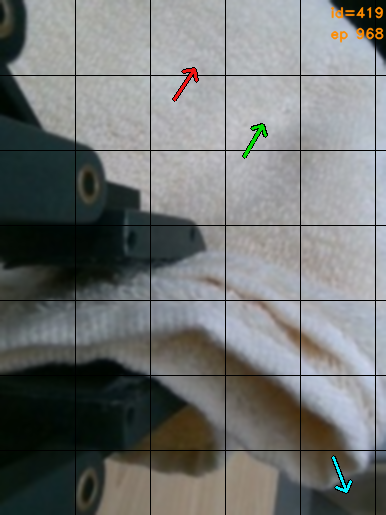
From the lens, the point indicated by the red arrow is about 12.5 centimeters away.
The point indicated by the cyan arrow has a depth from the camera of 150.7 centimeters.
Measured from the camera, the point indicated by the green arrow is 12.6 centimeters away.
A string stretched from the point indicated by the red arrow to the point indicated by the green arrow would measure 2.2 centimeters.
